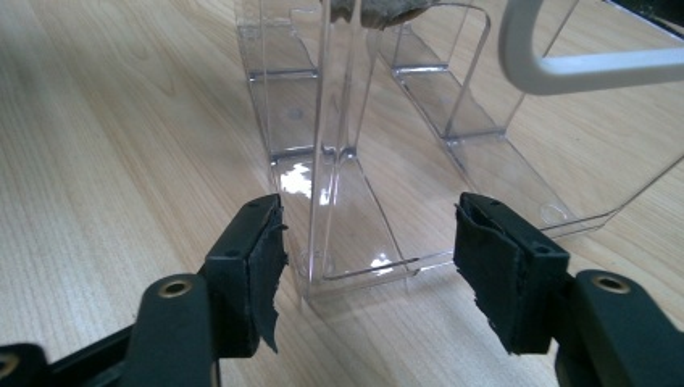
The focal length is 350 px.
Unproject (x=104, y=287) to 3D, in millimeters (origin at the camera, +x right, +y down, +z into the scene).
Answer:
(-90, 36, 132)

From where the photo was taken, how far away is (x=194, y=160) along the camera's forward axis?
0.587 feet

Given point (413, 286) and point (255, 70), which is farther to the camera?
point (255, 70)

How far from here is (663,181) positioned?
8.09 inches

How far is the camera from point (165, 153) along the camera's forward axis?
180 millimetres

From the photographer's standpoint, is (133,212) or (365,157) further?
(365,157)

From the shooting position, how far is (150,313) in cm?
5.8

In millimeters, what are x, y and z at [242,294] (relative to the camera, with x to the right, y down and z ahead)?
(-19, 20, 69)

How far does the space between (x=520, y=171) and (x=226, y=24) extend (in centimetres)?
24.0

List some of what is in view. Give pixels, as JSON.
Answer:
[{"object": "clear divider", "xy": [337, 162]}]

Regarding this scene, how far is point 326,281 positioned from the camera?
143mm

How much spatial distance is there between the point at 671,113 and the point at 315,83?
0.26m

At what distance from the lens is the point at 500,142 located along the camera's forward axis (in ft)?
0.70

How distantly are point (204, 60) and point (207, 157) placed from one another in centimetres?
9.6

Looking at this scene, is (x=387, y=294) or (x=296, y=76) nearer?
(x=387, y=294)

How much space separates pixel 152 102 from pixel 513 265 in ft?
0.69

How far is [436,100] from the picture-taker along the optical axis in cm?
23.6

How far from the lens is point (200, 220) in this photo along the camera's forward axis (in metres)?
0.16
